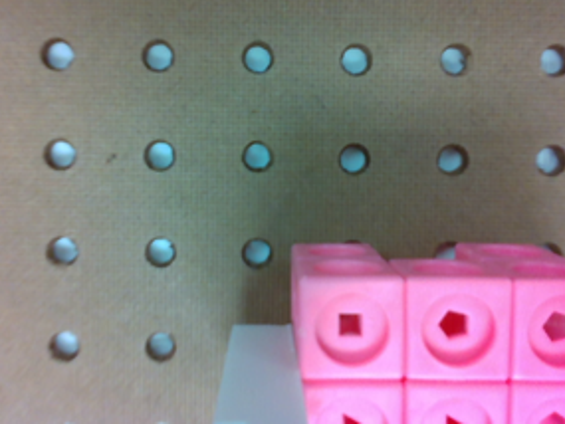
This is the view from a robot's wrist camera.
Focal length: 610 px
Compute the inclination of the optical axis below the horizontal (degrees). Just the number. 83
